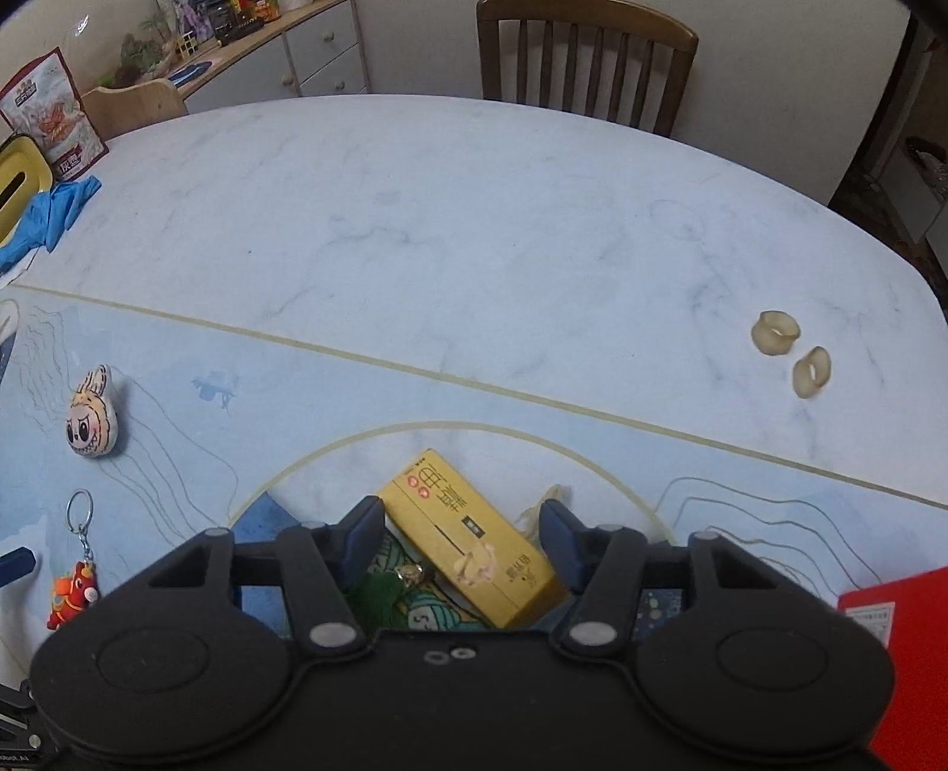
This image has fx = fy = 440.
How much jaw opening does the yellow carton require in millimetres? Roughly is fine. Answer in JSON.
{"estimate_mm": 30}
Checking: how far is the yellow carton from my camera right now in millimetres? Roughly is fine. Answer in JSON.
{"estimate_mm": 161}
